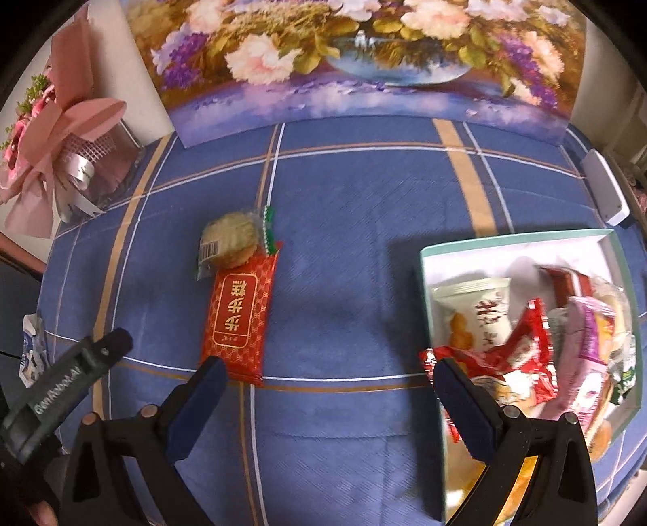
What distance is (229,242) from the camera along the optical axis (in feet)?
0.626

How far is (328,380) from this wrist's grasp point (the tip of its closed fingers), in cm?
5.5

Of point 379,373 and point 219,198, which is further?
point 219,198

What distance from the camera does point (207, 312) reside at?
0.664ft

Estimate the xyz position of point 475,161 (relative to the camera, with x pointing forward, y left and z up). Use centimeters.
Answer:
(21.9, -16.7, 13.9)

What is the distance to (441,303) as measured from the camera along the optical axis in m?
0.171

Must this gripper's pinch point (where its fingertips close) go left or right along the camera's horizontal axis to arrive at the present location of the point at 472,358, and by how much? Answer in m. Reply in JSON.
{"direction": "right", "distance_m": 0.078}

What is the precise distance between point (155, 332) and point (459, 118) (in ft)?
1.444

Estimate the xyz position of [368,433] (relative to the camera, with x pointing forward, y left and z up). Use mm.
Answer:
(156, -30, -108)

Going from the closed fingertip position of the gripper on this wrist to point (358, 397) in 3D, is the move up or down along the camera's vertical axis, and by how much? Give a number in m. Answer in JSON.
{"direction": "down", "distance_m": 0.045}

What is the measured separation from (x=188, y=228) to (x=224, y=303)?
11.3 cm

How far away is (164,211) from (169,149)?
154 millimetres

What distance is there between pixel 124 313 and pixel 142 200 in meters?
0.170

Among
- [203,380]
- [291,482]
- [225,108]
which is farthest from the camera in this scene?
[225,108]

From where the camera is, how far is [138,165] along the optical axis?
312 millimetres

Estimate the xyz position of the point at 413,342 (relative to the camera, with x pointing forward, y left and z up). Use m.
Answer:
(0.173, -0.064, -0.043)

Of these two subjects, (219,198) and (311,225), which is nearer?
(311,225)

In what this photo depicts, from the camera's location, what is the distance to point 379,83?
0.217 meters

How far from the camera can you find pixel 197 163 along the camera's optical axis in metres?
0.275

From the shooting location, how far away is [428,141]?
23.5 cm

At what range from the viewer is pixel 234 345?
0.583 feet

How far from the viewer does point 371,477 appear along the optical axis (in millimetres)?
143

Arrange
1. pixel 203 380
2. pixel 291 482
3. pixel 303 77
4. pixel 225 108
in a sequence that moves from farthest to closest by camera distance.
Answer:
1. pixel 225 108
2. pixel 303 77
3. pixel 291 482
4. pixel 203 380

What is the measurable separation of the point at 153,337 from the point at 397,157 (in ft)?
1.027

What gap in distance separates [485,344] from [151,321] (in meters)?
0.298

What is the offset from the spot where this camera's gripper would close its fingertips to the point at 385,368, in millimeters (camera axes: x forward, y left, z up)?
(41, -41, -25)

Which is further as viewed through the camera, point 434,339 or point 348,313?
point 348,313
